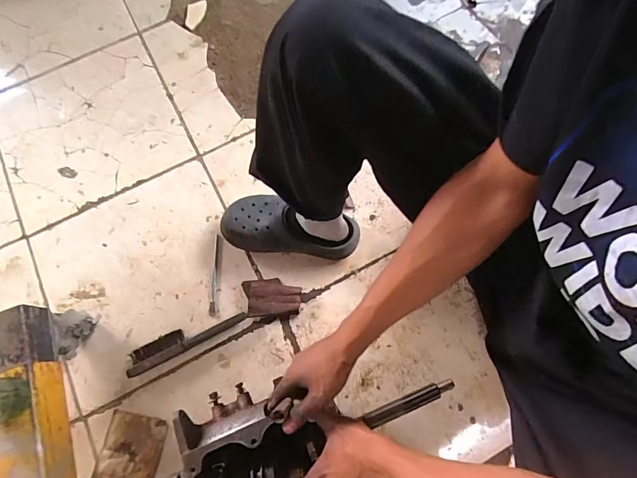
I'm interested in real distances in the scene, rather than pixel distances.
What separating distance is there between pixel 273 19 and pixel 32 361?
926 millimetres

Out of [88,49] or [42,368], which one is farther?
[88,49]

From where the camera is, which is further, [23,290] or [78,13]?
[78,13]

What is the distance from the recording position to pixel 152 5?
3.362 ft

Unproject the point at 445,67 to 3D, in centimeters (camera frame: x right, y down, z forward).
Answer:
(11.6, -15.7, 35.4)

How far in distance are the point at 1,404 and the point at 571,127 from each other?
733 mm

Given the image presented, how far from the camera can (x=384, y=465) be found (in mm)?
408

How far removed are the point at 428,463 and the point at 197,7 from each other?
1120 millimetres

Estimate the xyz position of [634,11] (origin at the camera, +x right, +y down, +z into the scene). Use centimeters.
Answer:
(16.2, -11.7, 19.5)

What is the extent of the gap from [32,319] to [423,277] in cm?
63.7

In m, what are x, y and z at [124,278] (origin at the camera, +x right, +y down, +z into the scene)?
(-0.400, 0.081, 0.820)

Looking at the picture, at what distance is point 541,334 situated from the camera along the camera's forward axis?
37.4 centimetres

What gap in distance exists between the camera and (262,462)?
1.783ft

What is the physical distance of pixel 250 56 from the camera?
98.5cm

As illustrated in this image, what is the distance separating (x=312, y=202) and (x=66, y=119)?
2.381ft

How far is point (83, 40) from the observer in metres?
1.008

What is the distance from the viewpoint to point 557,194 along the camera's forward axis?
29.3 cm

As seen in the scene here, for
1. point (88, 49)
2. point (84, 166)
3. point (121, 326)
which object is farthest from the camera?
point (88, 49)

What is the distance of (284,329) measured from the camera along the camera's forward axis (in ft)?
2.516

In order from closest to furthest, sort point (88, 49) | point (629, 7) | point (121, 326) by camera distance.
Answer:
1. point (629, 7)
2. point (121, 326)
3. point (88, 49)

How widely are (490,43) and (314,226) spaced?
25.20 inches

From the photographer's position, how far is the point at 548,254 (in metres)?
0.333
